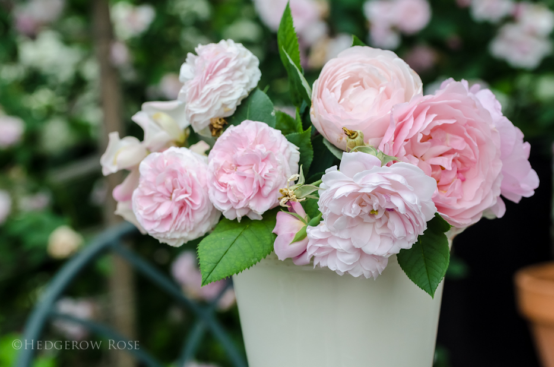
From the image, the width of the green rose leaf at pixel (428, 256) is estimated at 35mm.
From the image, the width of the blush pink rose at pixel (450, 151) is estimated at 100mm.
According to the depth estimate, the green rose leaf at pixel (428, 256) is 473mm from the camera.
